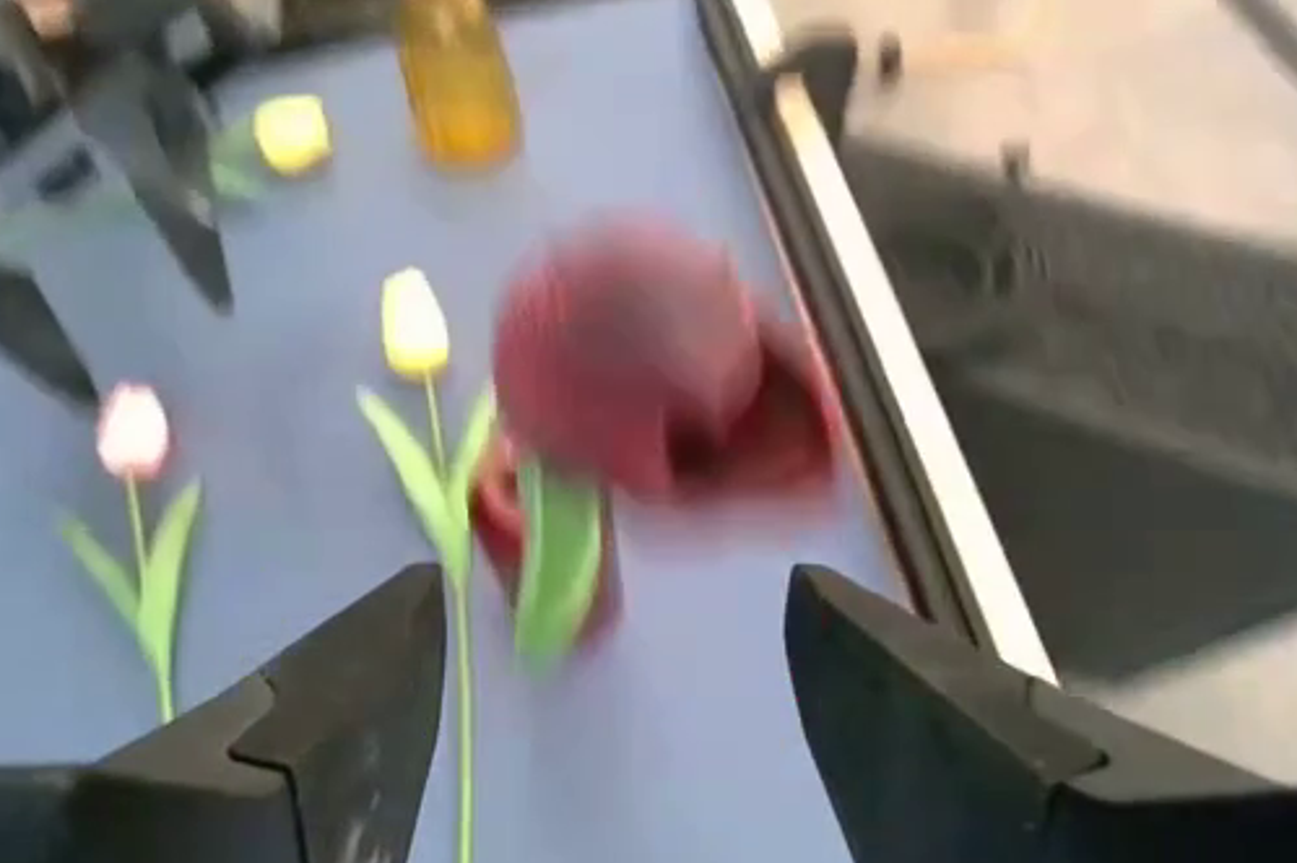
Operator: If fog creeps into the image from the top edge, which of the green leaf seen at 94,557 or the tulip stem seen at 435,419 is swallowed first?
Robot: the tulip stem
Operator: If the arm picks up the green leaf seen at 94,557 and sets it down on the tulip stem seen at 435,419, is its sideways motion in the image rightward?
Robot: yes
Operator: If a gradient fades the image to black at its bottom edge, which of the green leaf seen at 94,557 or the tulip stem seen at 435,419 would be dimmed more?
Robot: the green leaf
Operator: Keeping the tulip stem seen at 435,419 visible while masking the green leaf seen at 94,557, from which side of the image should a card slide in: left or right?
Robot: left
